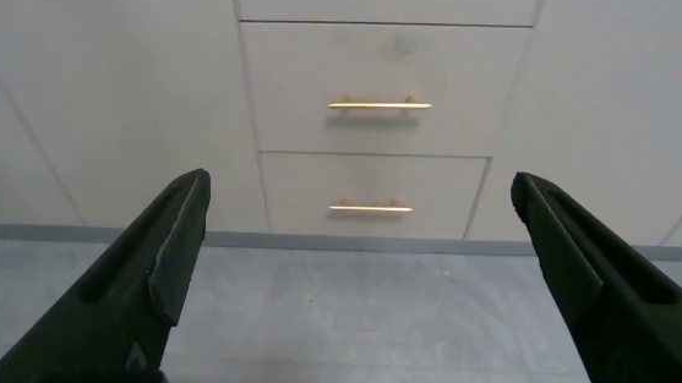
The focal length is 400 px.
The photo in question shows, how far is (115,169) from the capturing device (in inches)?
30.73

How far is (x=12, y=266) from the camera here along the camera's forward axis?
2.885ft

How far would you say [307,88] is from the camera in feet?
2.08

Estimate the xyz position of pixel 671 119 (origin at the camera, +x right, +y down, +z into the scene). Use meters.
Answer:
(0.538, -0.118, 0.655)

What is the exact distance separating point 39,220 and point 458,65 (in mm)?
960

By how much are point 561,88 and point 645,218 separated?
415mm

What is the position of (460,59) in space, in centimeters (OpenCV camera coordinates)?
(17.6, -19.5, 59.2)

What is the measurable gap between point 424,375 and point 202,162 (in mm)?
571

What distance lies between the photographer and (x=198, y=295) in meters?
0.83

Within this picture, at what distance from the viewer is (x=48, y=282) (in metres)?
0.85

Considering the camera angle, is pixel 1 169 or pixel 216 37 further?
pixel 1 169

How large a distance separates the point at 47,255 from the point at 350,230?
0.70m

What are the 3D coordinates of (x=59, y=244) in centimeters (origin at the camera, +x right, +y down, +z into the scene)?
(-66.3, 12.4, 92.3)

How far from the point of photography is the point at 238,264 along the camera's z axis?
2.868ft

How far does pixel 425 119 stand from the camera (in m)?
0.67

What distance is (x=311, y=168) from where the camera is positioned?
29.72 inches

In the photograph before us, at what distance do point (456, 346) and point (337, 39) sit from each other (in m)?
0.59

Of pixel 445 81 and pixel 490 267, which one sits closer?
pixel 445 81

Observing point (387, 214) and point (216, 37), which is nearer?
point (216, 37)

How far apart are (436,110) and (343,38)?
194 millimetres

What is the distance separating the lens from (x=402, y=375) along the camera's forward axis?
728 millimetres
